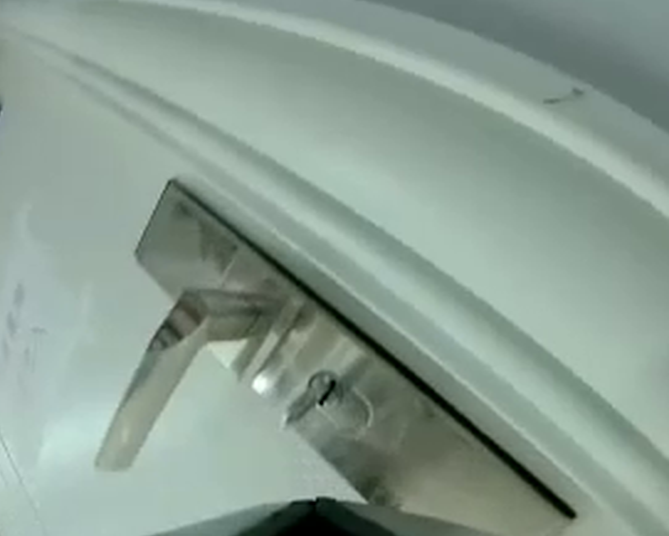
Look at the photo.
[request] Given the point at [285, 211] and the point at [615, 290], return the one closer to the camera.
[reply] point at [615, 290]
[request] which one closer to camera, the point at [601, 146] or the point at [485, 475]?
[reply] point at [601, 146]
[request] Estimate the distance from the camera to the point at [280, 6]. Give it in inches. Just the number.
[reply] 7.2
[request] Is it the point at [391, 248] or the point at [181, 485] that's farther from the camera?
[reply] point at [181, 485]
